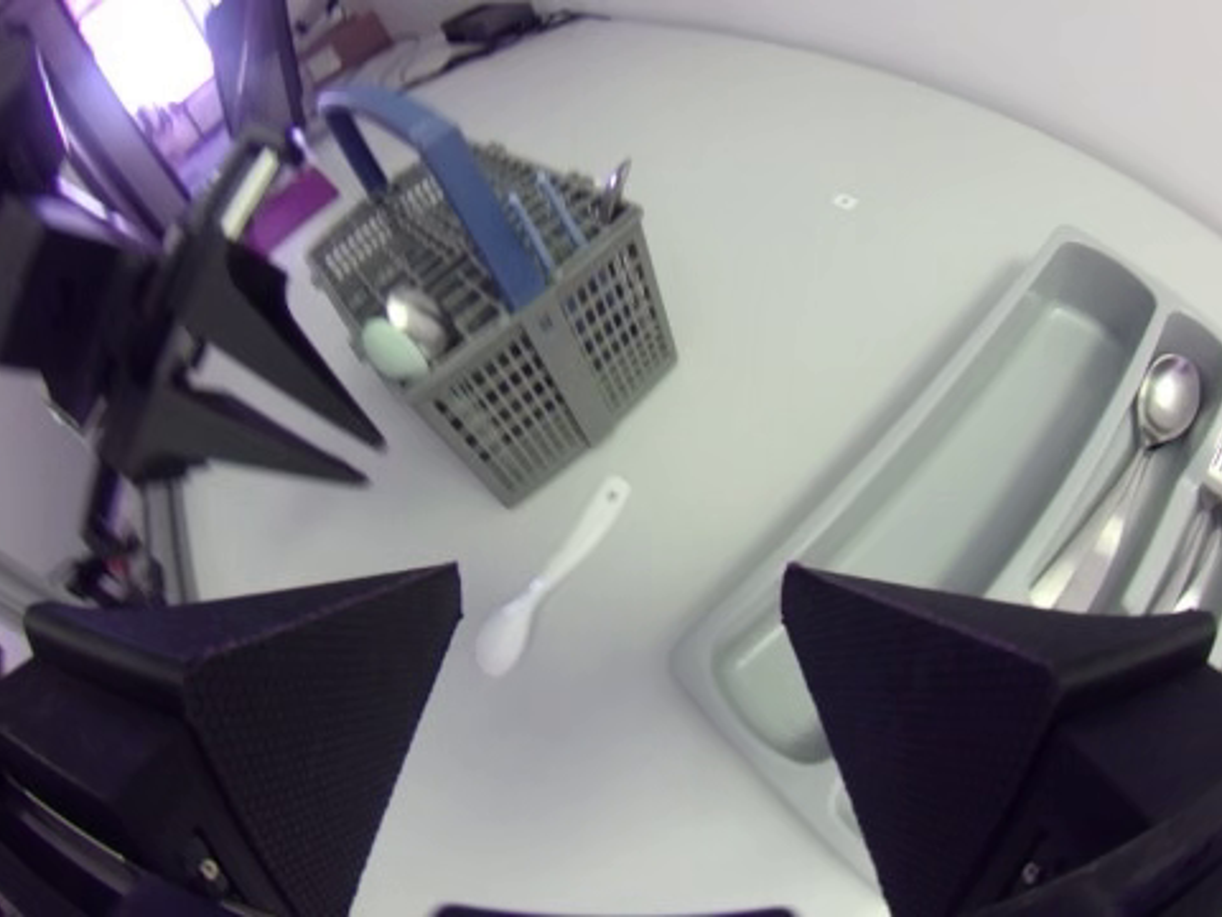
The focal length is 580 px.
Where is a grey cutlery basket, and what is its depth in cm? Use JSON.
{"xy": [579, 334], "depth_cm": 28.6}
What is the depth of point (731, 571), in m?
0.283
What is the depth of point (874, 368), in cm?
32.6
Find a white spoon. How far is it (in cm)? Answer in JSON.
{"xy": [553, 574], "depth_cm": 30.8}
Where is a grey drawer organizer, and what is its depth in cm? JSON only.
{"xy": [917, 510], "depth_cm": 27.0}
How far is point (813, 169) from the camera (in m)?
0.452
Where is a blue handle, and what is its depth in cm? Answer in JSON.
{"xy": [451, 189], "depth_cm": 20.1}
